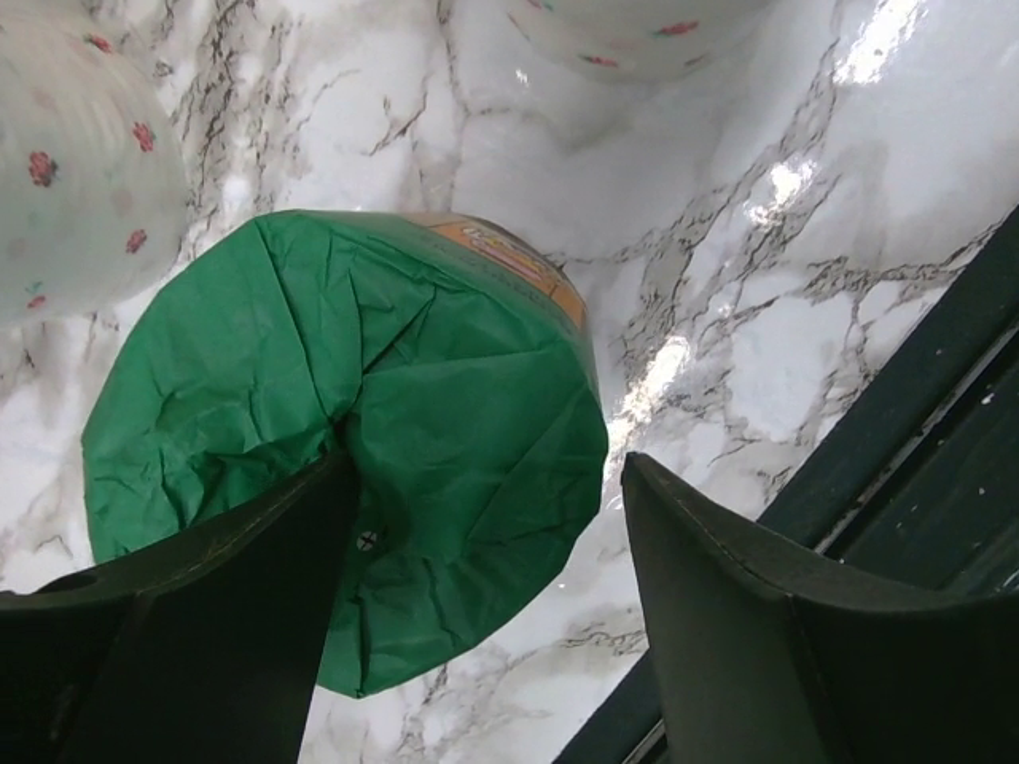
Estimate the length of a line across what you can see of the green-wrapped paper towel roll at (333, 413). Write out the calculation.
Actual span ≈ 10.0 cm
Opposite edges: (147, 310), (570, 545)
Apparent span = √((570 - 147)² + (545 - 310)²) = 484 px
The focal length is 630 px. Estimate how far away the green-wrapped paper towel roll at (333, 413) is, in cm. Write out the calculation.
Depth = focal length · actual span / apparent span = 630 · 10.0 / 484 = 13.0 cm
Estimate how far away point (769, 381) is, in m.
0.23
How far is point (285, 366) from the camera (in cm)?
12.1
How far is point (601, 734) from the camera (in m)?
0.29
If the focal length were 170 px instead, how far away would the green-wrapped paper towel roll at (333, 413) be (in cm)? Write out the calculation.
Depth = focal length · actual span / apparent span = 170 · 10.0 / 484 = 3.5 cm
